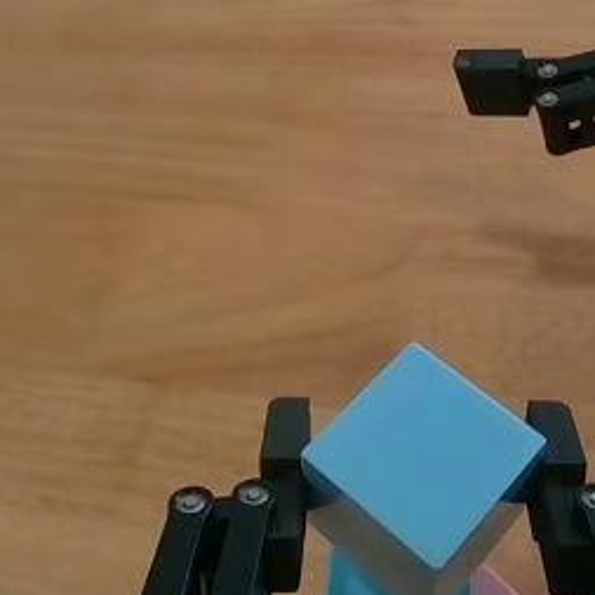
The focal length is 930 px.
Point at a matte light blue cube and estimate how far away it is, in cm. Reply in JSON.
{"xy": [415, 471], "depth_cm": 15.5}
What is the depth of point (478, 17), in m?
0.40
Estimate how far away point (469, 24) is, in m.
0.40
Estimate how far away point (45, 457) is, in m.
0.28
